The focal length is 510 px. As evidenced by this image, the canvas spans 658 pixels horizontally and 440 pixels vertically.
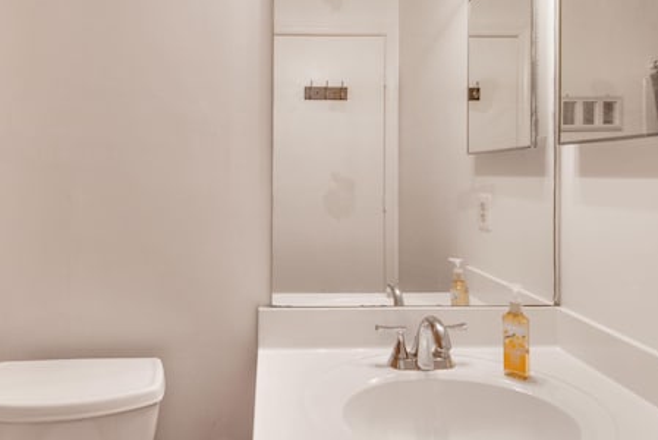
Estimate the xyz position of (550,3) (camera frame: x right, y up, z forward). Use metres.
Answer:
(0.52, 0.51, 1.22)

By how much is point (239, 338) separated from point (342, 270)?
0.96 ft

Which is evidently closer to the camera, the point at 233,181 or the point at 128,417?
the point at 128,417

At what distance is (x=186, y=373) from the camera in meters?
1.21

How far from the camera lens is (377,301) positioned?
1234mm

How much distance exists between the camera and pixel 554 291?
1265mm

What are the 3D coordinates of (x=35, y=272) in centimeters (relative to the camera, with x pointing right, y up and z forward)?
(-69, -12, 114)

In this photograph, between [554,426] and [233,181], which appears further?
[233,181]

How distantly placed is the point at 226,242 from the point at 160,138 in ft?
0.95

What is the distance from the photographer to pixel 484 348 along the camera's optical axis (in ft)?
4.07

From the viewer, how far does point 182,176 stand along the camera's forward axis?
3.84 feet

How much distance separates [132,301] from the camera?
1.18 meters

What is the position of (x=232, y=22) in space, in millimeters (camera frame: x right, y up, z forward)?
(-227, 462, 1154)

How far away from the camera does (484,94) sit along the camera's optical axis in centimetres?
124

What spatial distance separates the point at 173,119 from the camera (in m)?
1.16

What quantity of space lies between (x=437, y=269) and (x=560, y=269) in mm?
283

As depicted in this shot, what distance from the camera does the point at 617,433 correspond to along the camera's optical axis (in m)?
0.85

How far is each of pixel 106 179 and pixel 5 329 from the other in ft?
1.39

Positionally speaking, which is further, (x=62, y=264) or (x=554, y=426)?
(x=62, y=264)

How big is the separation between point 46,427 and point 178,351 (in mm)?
320

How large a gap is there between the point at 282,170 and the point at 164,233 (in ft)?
1.03
